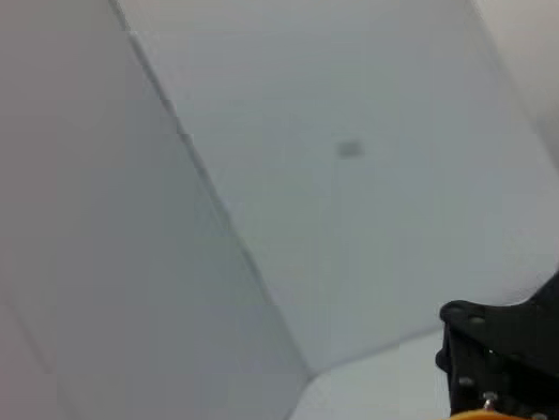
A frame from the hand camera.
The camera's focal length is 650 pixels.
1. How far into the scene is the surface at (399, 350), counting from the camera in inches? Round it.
34 inches
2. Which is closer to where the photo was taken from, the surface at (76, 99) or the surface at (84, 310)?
the surface at (84, 310)
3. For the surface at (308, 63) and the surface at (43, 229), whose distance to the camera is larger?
the surface at (308, 63)
